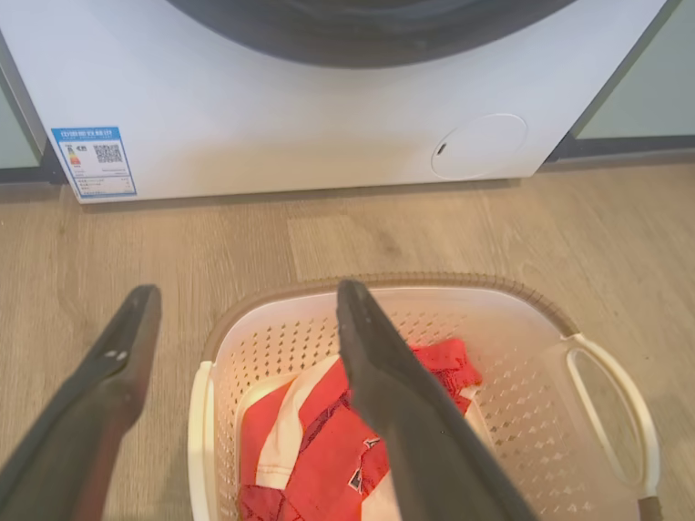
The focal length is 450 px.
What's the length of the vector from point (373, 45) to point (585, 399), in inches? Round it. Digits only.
12
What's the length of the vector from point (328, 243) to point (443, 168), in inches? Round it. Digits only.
7
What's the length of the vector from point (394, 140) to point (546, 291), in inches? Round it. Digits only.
10
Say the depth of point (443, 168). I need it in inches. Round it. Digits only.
23
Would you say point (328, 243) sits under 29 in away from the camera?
yes
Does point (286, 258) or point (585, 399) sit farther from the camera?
point (286, 258)
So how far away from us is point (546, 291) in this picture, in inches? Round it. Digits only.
23
